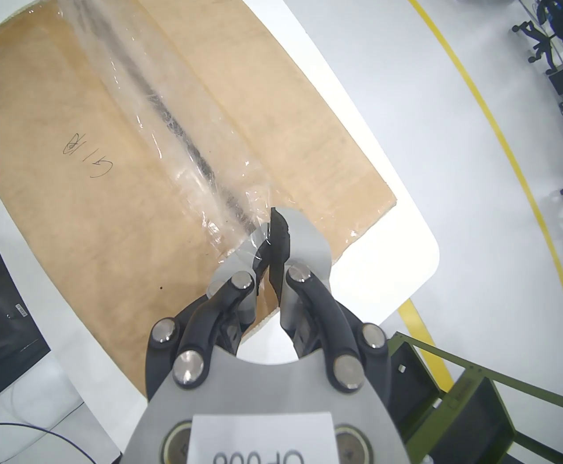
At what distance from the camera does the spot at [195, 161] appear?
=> 15.5 centimeters
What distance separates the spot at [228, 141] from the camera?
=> 16.2 centimeters
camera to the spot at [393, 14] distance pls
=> 129.8 centimeters
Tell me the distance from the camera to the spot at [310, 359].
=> 6.2 centimeters
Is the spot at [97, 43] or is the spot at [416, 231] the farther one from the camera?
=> The spot at [416, 231]
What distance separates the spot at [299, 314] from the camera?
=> 8.6 centimeters
